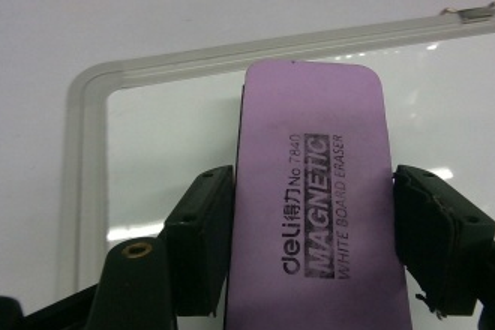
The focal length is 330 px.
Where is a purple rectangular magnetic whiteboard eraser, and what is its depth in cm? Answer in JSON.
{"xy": [317, 306], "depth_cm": 7.8}
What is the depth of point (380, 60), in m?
0.17
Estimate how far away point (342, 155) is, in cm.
9.5
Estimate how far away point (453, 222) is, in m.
0.07
